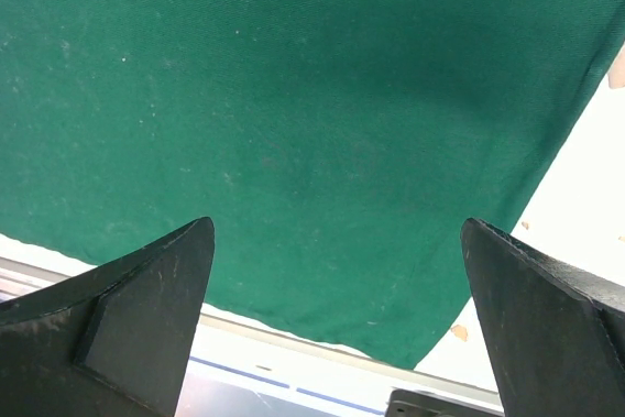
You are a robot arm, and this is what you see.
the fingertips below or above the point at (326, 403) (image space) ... above
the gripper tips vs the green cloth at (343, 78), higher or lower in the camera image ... lower
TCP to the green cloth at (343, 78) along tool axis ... 60 mm
